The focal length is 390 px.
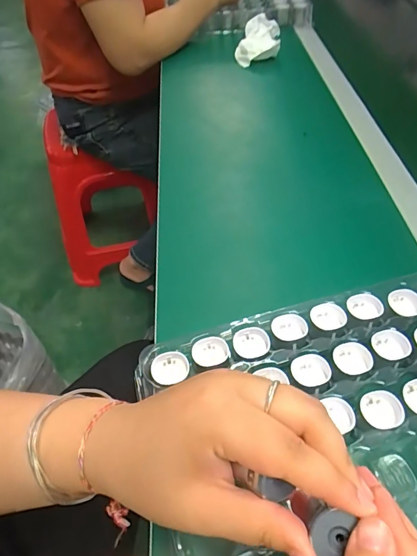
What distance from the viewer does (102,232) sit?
1601 mm

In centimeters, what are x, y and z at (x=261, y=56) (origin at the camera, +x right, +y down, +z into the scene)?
(10.1, -42.4, 75.2)

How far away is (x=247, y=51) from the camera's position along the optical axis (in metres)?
0.748

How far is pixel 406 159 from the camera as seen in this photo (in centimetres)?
206.5

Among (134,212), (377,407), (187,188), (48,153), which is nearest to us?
(377,407)

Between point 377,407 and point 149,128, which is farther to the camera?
point 149,128

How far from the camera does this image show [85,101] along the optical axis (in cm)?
90.8

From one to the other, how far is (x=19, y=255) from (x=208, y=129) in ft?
3.918

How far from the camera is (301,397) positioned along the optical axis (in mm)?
184

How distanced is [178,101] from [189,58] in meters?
0.223

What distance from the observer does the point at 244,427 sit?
0.171 metres

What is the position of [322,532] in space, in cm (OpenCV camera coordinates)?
(4.9, 11.0, 17.0)

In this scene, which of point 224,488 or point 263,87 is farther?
point 263,87

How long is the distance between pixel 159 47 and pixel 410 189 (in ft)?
1.852

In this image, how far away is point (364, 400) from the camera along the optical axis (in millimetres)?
305

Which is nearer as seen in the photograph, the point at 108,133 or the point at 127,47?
the point at 127,47

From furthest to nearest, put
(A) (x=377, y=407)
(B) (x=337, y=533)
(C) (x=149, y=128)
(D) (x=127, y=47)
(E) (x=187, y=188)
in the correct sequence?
(C) (x=149, y=128)
(D) (x=127, y=47)
(E) (x=187, y=188)
(A) (x=377, y=407)
(B) (x=337, y=533)

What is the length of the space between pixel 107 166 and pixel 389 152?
69.6 centimetres

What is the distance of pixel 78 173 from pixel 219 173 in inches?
26.21

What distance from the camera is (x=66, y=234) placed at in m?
1.251

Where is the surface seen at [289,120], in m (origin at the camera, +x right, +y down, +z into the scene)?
(0.128, -0.247, 0.620)

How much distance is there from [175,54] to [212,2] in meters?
0.134

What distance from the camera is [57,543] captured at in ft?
1.278
